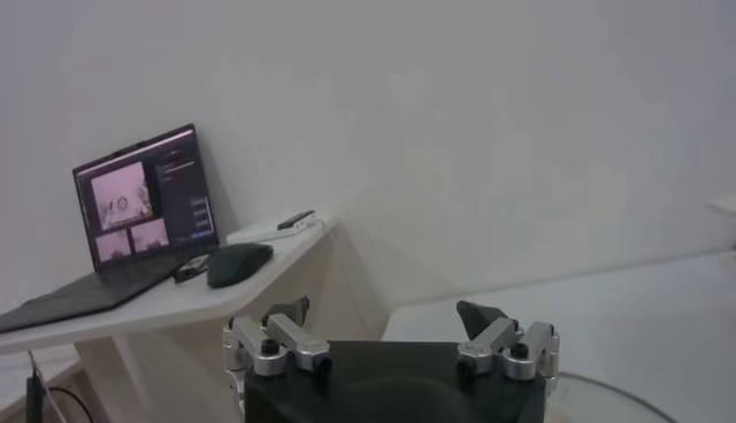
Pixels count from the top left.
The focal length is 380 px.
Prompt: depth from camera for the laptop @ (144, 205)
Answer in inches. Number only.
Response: 32.0

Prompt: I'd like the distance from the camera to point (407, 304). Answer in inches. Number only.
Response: 28.8

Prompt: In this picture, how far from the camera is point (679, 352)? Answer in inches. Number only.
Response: 16.5

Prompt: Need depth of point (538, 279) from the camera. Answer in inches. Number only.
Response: 25.8

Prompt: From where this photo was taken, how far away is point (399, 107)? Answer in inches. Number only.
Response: 25.7

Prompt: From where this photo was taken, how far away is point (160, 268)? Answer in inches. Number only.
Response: 26.2

